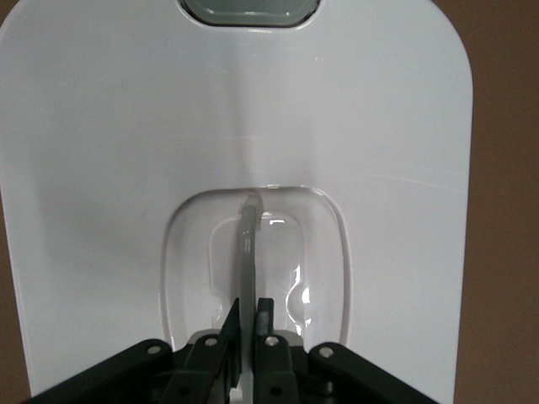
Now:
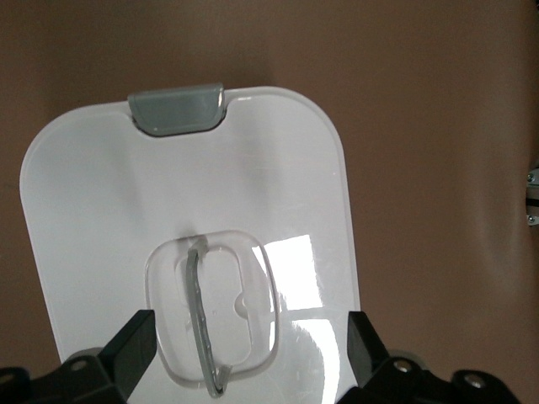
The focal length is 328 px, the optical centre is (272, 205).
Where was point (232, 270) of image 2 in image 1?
[293, 249]
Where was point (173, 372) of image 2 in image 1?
hidden
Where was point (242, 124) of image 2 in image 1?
[340, 25]
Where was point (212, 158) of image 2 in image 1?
[288, 72]
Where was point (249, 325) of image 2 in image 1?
[303, 332]
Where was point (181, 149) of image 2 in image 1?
[244, 51]
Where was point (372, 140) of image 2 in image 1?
hidden
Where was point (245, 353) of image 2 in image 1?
hidden
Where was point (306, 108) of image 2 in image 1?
[438, 15]
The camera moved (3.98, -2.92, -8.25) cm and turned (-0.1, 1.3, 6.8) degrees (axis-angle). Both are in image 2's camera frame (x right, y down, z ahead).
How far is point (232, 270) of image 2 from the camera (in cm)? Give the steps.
In image 1: (293, 249)
Lens distortion: small
Without the rotation = (293, 249) rotated by (0.1, -1.3, -6.8) degrees = (291, 246)
Parallax in x = 291 - 232 = 59 px
Pixels from centre = 291 - 272 = 19 px
Depth = (focal length * move right - pixels from centre * move ahead) / parallax = (328 * 3.98 - 19 * (-8.25)) / 59 = (1305.44 - (-156.75)) / 59 = 1462.19 / 59 = 24.8 cm
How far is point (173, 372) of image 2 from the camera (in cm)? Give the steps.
In image 1: hidden, so can't triangulate
Depth ~ 25.8 cm
